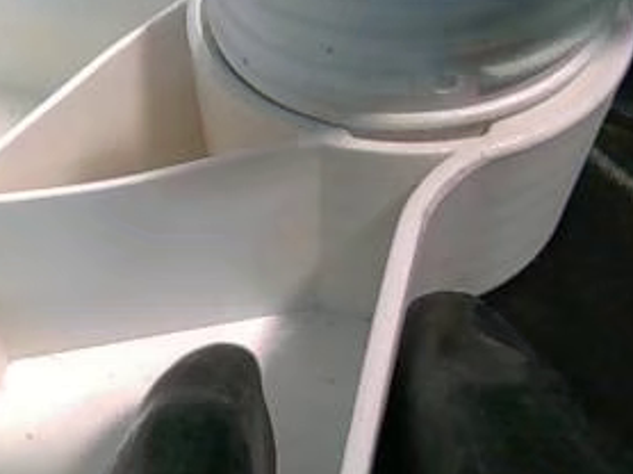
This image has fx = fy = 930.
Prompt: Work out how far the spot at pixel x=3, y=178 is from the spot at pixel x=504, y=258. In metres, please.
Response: ~0.068 metres.

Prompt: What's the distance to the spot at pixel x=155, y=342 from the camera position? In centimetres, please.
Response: ~12.9 centimetres.

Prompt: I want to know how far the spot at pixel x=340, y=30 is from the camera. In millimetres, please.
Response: ~95 millimetres.

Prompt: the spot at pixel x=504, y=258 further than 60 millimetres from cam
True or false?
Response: True.

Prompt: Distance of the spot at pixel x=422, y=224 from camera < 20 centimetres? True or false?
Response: True.

